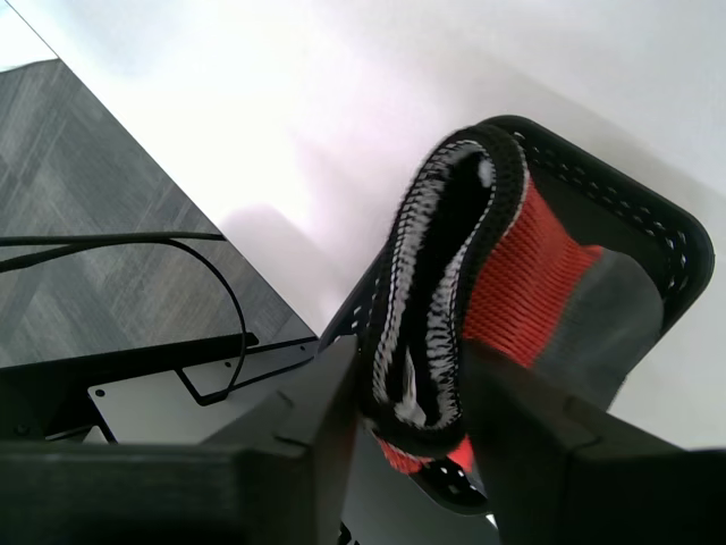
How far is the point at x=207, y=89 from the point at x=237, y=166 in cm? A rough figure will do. 9 cm
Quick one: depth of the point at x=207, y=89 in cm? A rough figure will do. 41 cm
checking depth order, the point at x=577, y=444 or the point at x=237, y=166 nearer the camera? the point at x=577, y=444
